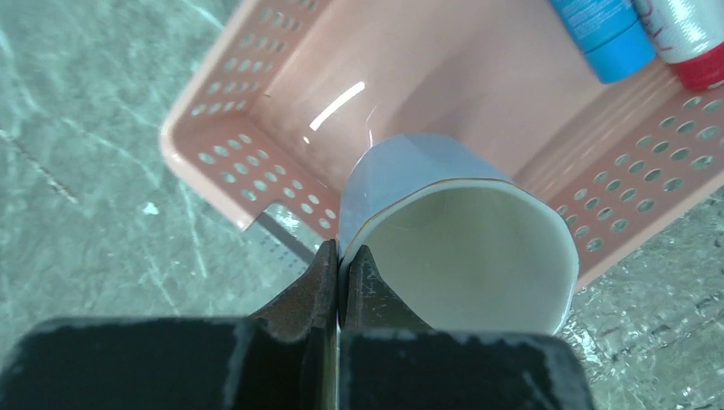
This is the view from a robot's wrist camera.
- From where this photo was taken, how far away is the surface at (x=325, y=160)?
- Looking through the camera, the surface at (x=325, y=160) is about 274mm away.
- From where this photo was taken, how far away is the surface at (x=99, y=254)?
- Looking through the camera, the surface at (x=99, y=254) is about 333mm away.
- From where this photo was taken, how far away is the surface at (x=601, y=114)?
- Looking through the camera, the surface at (x=601, y=114) is about 241mm away.
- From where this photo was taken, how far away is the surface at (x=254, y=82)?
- Looking through the camera, the surface at (x=254, y=82) is about 239mm away.
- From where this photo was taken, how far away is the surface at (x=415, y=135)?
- Looking through the camera, the surface at (x=415, y=135) is about 225mm away.
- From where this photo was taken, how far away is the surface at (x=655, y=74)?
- Looking through the camera, the surface at (x=655, y=74) is about 229mm away.
